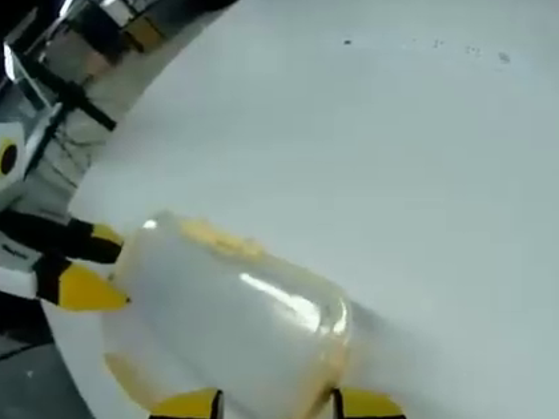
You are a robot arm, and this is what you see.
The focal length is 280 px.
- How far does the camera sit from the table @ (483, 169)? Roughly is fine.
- Roughly 18 centimeters
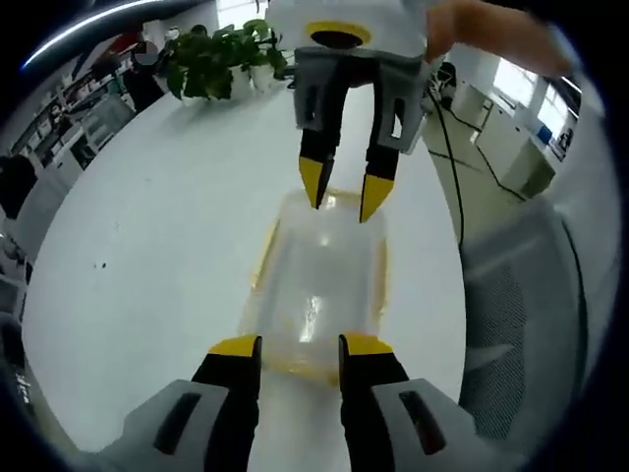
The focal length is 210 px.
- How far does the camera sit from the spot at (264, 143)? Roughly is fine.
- Roughly 39 centimeters
